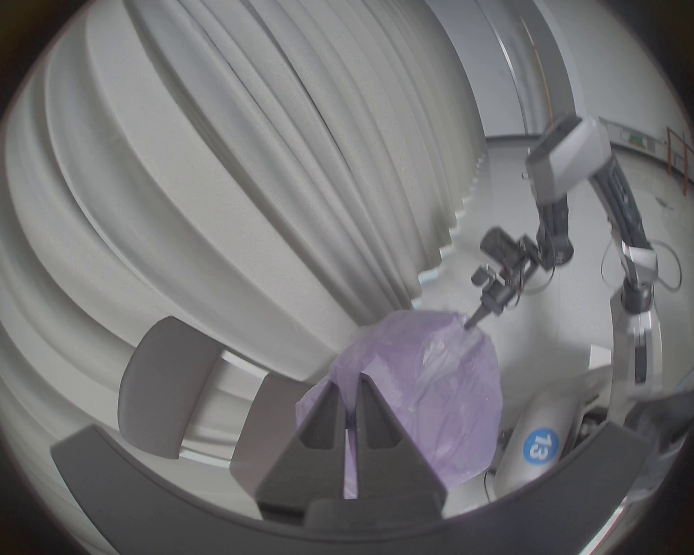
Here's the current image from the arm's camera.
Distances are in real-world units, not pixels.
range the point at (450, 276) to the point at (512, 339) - 19.4 inches
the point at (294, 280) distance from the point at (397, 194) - 22.8 inches
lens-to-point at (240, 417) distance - 19.9 inches
